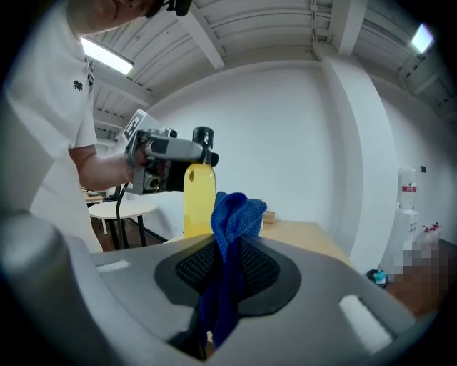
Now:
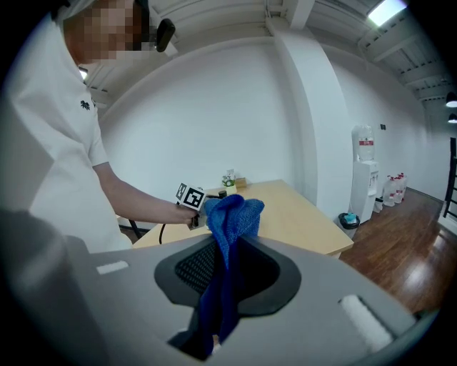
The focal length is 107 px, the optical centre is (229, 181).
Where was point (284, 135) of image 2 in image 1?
[327, 170]
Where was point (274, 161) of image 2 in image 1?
[312, 199]
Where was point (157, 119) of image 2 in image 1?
[191, 129]
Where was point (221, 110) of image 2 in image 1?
[260, 130]
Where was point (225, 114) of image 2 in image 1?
[264, 136]
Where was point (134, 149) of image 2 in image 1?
hidden
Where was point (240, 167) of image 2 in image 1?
[270, 199]
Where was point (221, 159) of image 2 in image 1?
[251, 185]
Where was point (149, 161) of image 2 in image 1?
hidden
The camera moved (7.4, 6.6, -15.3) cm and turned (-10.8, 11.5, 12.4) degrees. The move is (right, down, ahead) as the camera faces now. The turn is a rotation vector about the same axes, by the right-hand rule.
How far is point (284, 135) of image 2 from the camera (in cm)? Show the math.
Same point in image 1: (327, 170)
Lens distortion: too large to triangulate
Depth ≈ 104.0 cm
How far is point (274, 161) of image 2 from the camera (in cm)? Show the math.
Same point in image 1: (312, 199)
Lens distortion: too large to triangulate
Depth ≈ 112.4 cm
